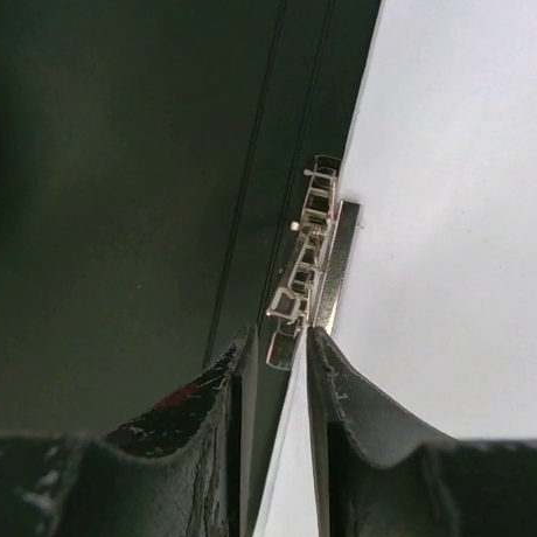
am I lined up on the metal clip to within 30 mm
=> no
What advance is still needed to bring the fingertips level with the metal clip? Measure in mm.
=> 59 mm
